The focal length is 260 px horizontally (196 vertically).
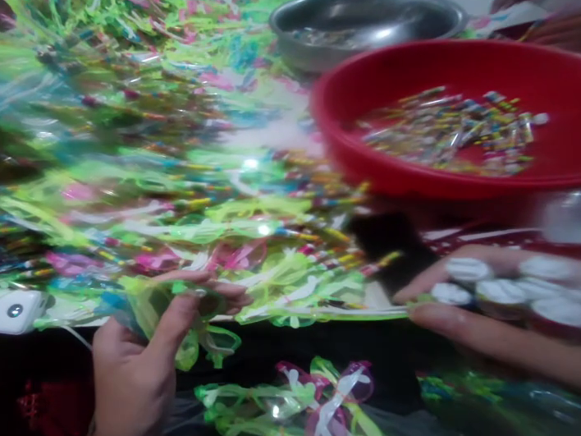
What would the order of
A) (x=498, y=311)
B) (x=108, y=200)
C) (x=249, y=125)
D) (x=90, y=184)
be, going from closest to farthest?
(x=498, y=311), (x=90, y=184), (x=108, y=200), (x=249, y=125)

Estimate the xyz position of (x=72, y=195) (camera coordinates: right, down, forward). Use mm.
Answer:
(-244, -35, 236)

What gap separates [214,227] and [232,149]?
257mm

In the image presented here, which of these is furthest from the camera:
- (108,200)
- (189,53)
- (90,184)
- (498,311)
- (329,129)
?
(189,53)

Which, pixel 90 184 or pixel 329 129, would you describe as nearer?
pixel 90 184

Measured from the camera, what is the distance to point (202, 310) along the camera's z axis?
0.586ft

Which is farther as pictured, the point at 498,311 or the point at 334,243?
the point at 334,243

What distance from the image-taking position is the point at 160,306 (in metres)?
0.15

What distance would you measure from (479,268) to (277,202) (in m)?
0.22

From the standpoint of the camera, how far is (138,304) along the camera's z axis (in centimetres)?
13.5

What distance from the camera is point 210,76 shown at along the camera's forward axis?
57.3 centimetres

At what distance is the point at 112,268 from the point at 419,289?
290 millimetres

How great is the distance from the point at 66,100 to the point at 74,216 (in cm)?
16.9

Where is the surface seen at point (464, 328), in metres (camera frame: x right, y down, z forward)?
(0.067, 0.060, 0.137)

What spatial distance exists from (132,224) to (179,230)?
6.0 cm

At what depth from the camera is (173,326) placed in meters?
0.14

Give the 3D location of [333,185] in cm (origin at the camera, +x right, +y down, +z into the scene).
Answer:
(4.9, -5.4, 36.7)

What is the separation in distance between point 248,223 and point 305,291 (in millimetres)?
128

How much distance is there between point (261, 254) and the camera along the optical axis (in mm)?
330

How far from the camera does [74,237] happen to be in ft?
0.78

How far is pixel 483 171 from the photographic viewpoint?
0.46 m

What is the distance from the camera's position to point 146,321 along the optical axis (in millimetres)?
141
